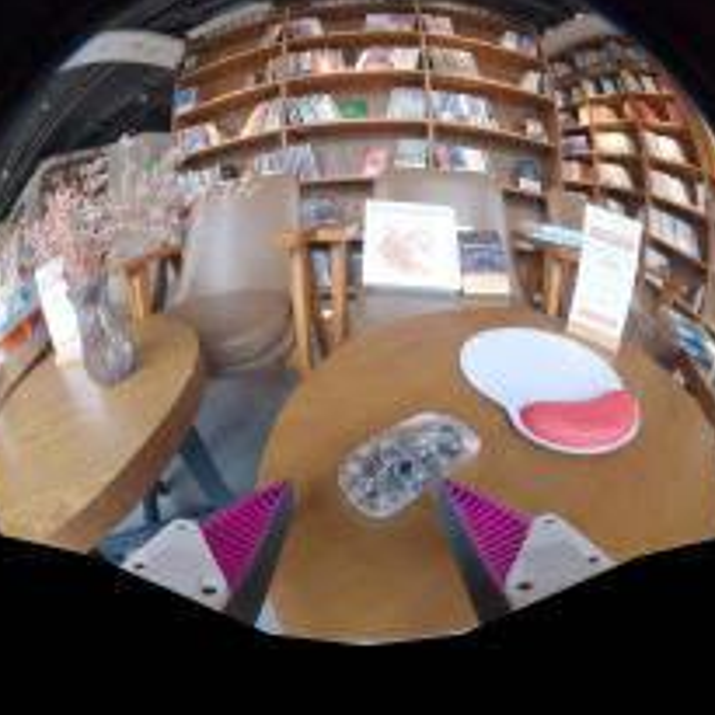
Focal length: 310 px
Checking: how far is the round wooden table at (549, 483) from my camera right now? Report lengths in cm. Tell me briefly.
Answer:
Estimated at 19 cm.
Does point (284, 270) or the sign card at (608, 277) sit farther from the camera? Tell me briefly.
Answer:
Looks like point (284, 270).
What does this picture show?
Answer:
A gripper with magenta ridged fingers reaches toward a clear computer mouse on a round wooden table, with a mouse pad, signs, chairs, a vase of dried flowers and tall bookshelves around it.
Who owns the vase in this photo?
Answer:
I can't tell from the photo who owns the vase.
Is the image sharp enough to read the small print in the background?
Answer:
No, the image is somewhat soft and low in resolution, so small print can't be read.
